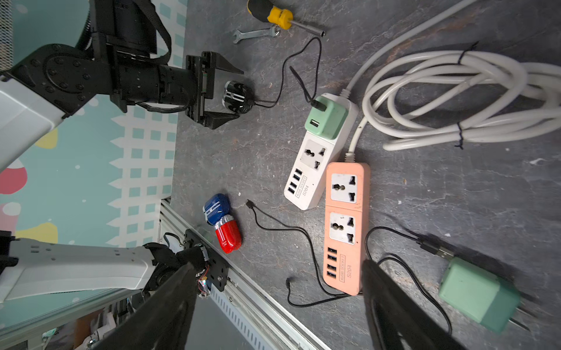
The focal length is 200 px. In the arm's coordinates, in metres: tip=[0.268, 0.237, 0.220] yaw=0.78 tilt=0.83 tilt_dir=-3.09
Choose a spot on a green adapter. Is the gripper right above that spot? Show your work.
Green adapter: at (326, 117)
Spot straight below the gripper: (378, 217)
Gap right in the image ≈ -0.034 m
Gap up in the image ≈ 0.112 m
Image right, in the arm's axes = (cos(yaw), sin(yaw)) = (cos(0.78), sin(0.78)) = (0.711, 0.703)
Image up, in the arm's axes = (-sin(yaw), cos(yaw)) = (-0.703, 0.711)
Move = gap right * image right + gap up * image up = -0.034 * (0.711, 0.703) + 0.112 * (-0.703, 0.711) = (-0.103, 0.056) m
Goal = tip + move = (0.268, 0.237) + (-0.103, 0.056) = (0.165, 0.293) m
Length of the move = sqrt((-0.103)^2 + 0.056^2) = 0.117 m
Lined up (within 0.02 m)? 0.117 >= 0.02, so no
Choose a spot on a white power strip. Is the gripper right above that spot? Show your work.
White power strip: at (316, 169)
Spot straight below the gripper: (378, 217)
Gap right in the image ≈ -0.073 m
Gap up in the image ≈ 0.060 m
Image right, in the arm's axes = (cos(yaw), sin(yaw)) = (cos(0.78), sin(0.78)) = (0.711, 0.703)
Image up, in the arm's axes = (-sin(yaw), cos(yaw)) = (-0.703, 0.711)
Move = gap right * image right + gap up * image up = -0.073 * (0.711, 0.703) + 0.060 * (-0.703, 0.711) = (-0.094, -0.009) m
Goal = tip + move = (0.268, 0.237) + (-0.094, -0.009) = (0.174, 0.228) m
Length of the move = sqrt((-0.094)^2 + (-0.009)^2) = 0.094 m
Lined up (within 0.02 m)? 0.094 >= 0.02, so no
